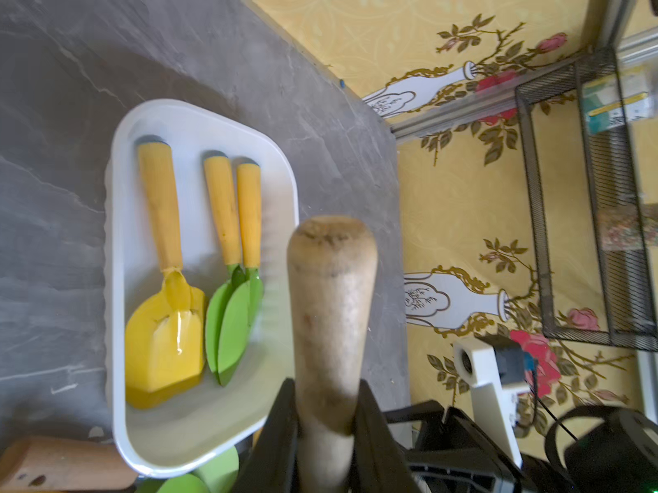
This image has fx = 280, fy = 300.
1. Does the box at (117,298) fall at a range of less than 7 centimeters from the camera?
No.
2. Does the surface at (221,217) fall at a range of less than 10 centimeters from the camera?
No.
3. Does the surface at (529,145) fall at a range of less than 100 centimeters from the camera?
Yes.
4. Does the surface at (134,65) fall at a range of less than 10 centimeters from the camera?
No.
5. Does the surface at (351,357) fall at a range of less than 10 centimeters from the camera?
Yes.
